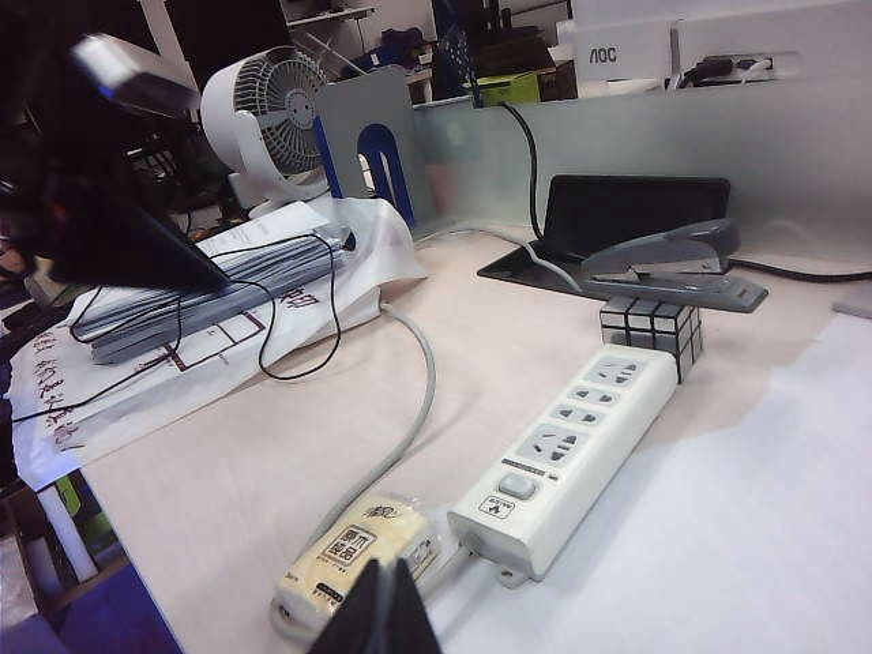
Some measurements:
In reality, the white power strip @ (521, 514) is 5.7 centimetres wide.
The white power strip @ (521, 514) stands 3.8 centimetres high.
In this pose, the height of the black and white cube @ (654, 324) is 5.7 centimetres.
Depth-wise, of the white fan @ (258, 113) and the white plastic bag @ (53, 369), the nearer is the white plastic bag.
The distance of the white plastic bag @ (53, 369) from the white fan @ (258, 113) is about 49.2 centimetres.
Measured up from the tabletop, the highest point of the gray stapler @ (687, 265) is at 11.0 centimetres.
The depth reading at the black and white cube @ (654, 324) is 44.9 centimetres.
